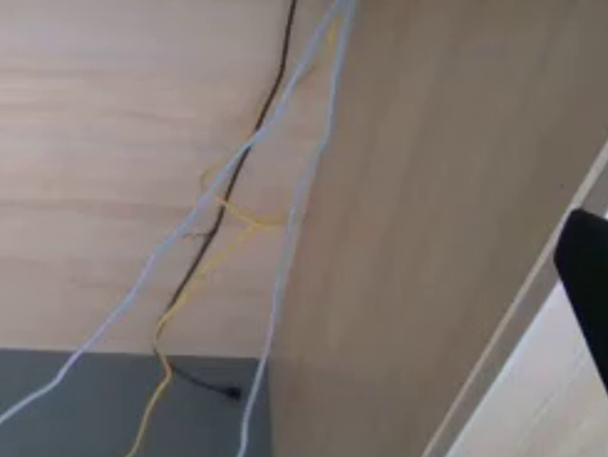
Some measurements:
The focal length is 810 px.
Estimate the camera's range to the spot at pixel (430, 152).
Estimated at 66.5 cm.

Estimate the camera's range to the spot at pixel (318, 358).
Estimated at 99.2 cm.

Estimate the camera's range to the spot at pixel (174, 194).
Estimated at 108.7 cm.

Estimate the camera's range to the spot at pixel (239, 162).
Estimated at 105.3 cm.

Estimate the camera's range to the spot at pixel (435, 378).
Estimated at 60.9 cm.

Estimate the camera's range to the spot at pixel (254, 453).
Estimated at 125.6 cm.

